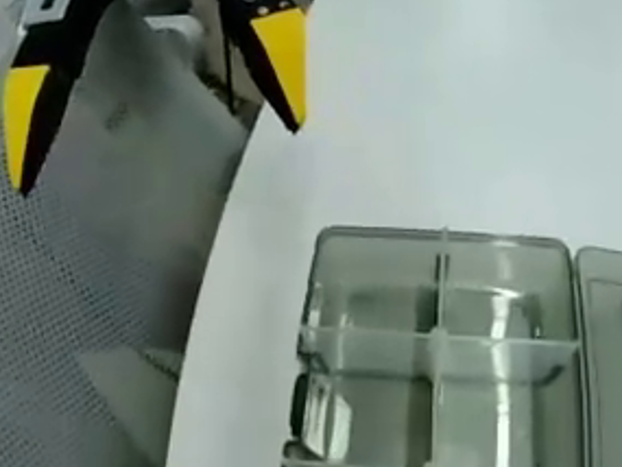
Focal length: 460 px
Prompt: What depth would a depth sensor at the camera report for the point at (612, 22)?
(A) 7.5 inches
(B) 3.8 inches
(C) 14.8 inches
(D) 29.2 inches
Response: C

Prompt: depth from camera for the point at (572, 125)
(A) 11.5 inches
(B) 6.6 inches
Response: A

Prompt: please estimate depth for the point at (232, 302)
(A) 35.2 inches
(B) 19.0 inches
(C) 10.2 inches
(D) 65.3 inches
Response: C

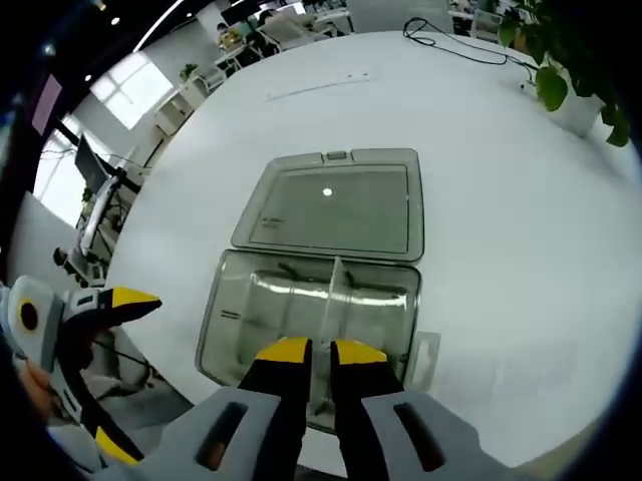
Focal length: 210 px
Prompt: What depth would a depth sensor at the camera report for the point at (220, 323)?
(A) 4.2 inches
(B) 2.7 inches
(C) 10.4 inches
(D) 6.7 inches
Response: D

Prompt: depth from camera for the point at (142, 254)
(A) 8.2 inches
(B) 13.2 inches
(C) 3.1 inches
(D) 5.0 inches
Response: B

Prompt: please estimate depth for the point at (164, 180)
(A) 17.2 inches
(B) 8.6 inches
(C) 69.9 inches
(D) 34.7 inches
Response: A

